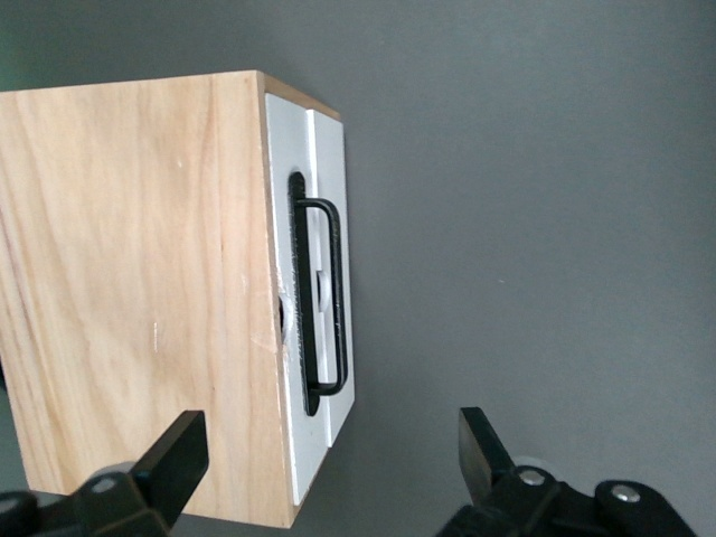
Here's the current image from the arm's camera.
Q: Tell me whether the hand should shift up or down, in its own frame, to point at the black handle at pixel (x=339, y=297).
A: up
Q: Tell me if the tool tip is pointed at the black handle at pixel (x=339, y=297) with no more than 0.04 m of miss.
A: yes
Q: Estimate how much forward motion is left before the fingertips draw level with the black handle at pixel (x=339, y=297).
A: 0.202 m
